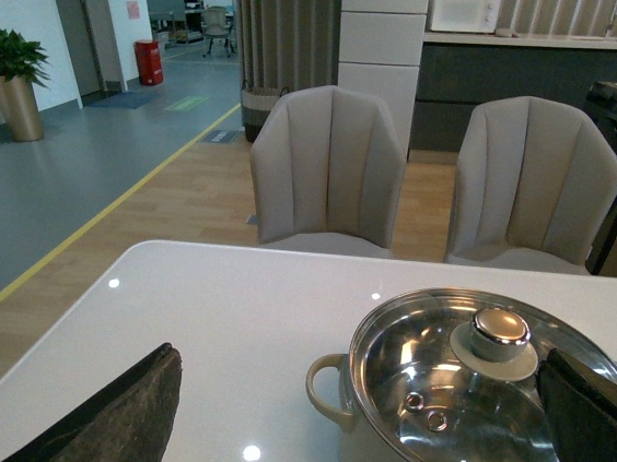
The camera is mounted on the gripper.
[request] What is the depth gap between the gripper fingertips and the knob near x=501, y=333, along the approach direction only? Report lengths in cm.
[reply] 19
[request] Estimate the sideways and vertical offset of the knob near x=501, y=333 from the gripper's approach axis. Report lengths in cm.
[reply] right 14 / down 14
